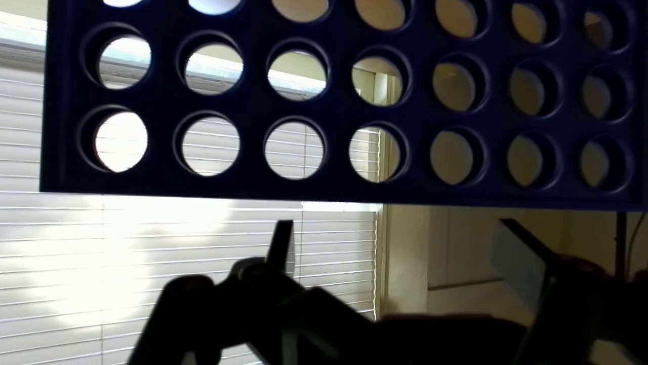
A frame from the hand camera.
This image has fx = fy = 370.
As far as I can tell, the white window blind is 21.0 inches from the camera.
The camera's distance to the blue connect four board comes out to 6.5 inches.
